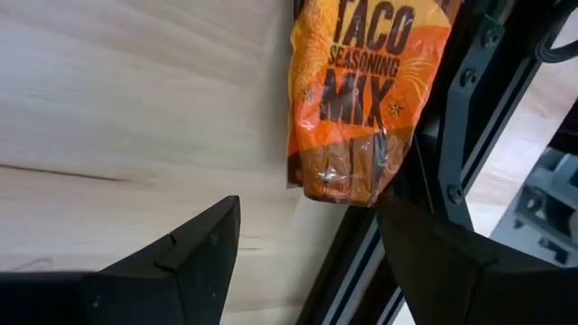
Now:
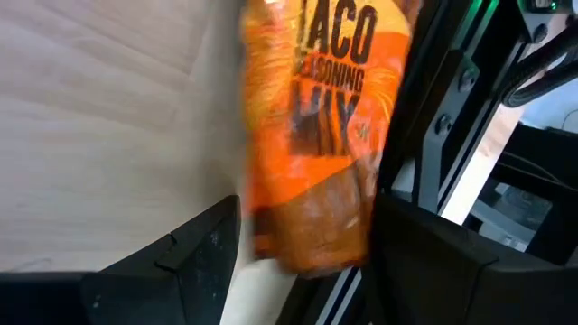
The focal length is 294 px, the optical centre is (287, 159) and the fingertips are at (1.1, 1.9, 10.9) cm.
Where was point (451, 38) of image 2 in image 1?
[473, 5]
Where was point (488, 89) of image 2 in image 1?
[524, 49]
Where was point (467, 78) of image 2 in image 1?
[489, 36]
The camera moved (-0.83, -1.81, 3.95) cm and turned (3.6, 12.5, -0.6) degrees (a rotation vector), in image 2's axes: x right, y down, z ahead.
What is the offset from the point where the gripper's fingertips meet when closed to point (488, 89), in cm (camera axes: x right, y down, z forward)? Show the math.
Same point in image 1: (524, 49)
Lens distortion: small
Without the rotation = (524, 49) rotated by (-3.6, -12.5, 0.6) degrees = (430, 84)
Parallax in x = 430 - 488 = -58 px
Pixels from centre = 430 - 287 = 143 px
Depth = (focal length · move right - pixels from centre · move ahead) / parallax = (294 · (-0.83) - 143 · 3.95) / (-58) = (-244.02 - 564.85) / (-58) = -808.87 / (-58) = 13.9 cm
Right of the camera = (x - centre x) · depth / focal length = (488 - 287) · 13.9 / 294 = 9.5 cm
Down from the camera = (y - centre y) · depth / focal length = (89 - 159) · 13.9 / 294 = -3.3 cm
From the fingertips = (right, down, depth) - fingertips = (9.5, -3.3, 13.9) - (1.1, 1.9, 10.9) = (8.4, -5.2, 3.0) cm
Between the fingers? no
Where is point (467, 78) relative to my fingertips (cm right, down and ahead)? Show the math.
Same point in image 1: (489, 36)
Lens distortion: small
Without the rotation = (489, 36) rotated by (-3.6, -12.5, 0.6) degrees = (404, 71)
Parallax in x = 404 - 467 = -63 px
Pixels from centre = 404 - 287 = 117 px
Depth = (focal length · move right - pixels from centre · move ahead) / parallax = (294 · (-0.83) - 117 · 3.95) / (-63) = (-244.02 - 462.15) / (-63) = -706.17 / (-63) = 11.2 cm
Right of the camera = (x - centre x) · depth / focal length = (467 - 287) · 11.2 / 294 = 6.9 cm
Down from the camera = (y - centre y) · depth / focal length = (78 - 159) · 11.2 / 294 = -3.1 cm
From the fingertips = (right, down, depth) - fingertips = (6.9, -3.1, 11.2) - (1.1, 1.9, 10.9) = (5.8, -5.0, 0.3) cm
Between the fingers? no
